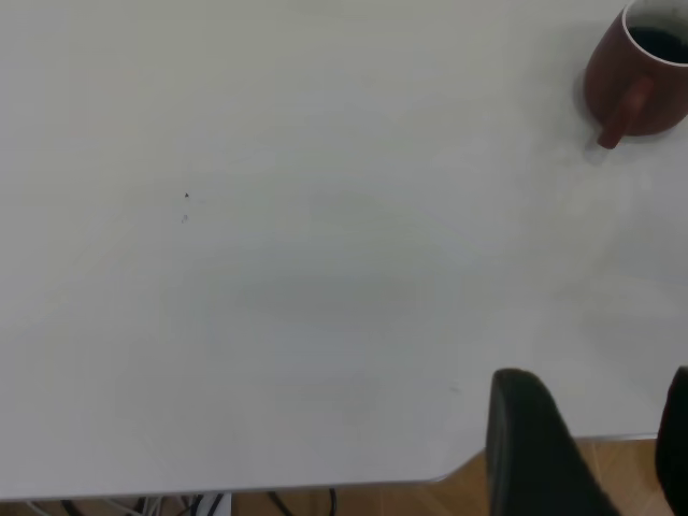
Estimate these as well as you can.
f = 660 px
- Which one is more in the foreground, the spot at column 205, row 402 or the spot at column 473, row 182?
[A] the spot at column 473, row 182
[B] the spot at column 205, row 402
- B
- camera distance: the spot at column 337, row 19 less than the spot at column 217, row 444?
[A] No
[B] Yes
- A
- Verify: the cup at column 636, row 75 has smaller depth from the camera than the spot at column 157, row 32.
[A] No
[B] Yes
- B
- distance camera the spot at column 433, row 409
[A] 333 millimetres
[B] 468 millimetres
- B
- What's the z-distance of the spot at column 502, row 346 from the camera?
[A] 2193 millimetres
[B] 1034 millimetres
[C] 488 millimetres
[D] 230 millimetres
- C
